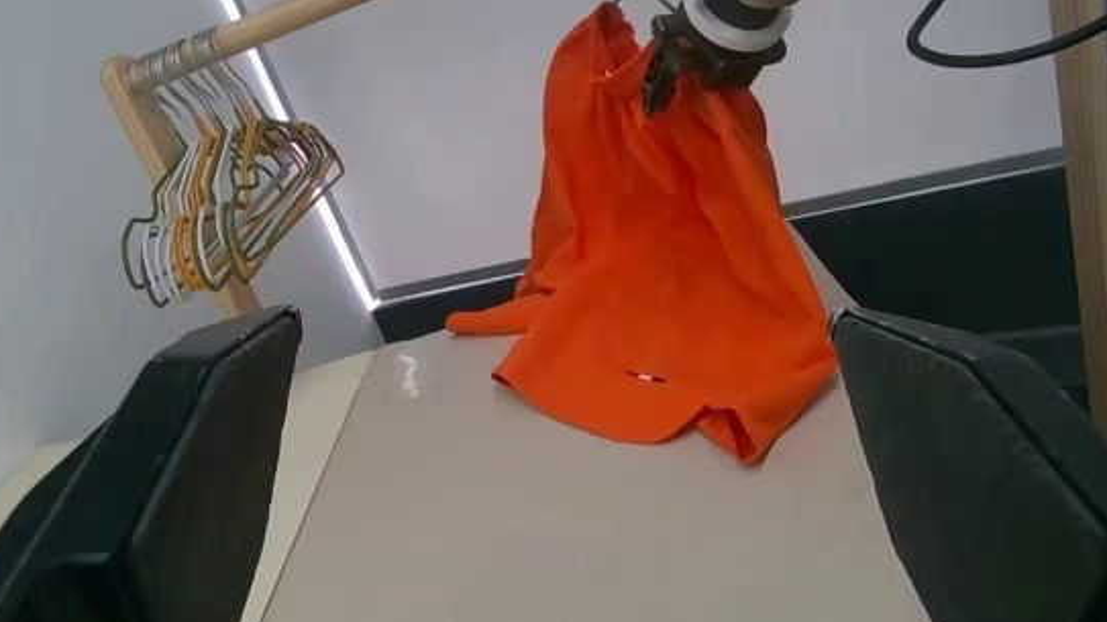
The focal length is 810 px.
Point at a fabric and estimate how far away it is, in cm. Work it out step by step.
Position in the image: (665, 311)
Endpoints: (605, 435), (743, 91)
Size in the image = sqrt((743 - 605)^2 + (435 - 91)^2) = 371 px
True size: about 24.5 cm
Distance from the camera = focal length * true size / size in the image = 810 * 24.5 / 371 = 53.5 cm
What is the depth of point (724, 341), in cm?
52.5
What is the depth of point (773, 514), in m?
0.389
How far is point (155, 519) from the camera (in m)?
0.064
